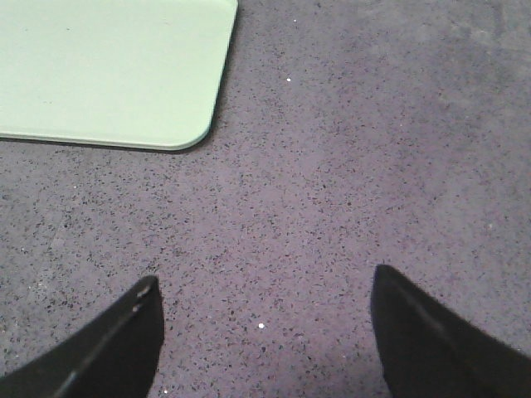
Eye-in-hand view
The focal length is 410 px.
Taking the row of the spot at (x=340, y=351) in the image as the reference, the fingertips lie above it.
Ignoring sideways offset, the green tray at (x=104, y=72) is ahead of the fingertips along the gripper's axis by 35.7 centimeters.
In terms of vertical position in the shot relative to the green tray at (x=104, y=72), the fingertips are further down.
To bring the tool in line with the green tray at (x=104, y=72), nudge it left.
